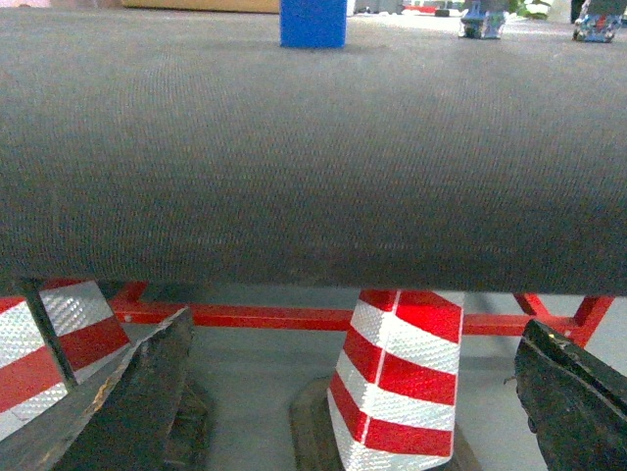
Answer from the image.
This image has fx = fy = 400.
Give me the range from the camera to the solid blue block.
Approximately 281mm
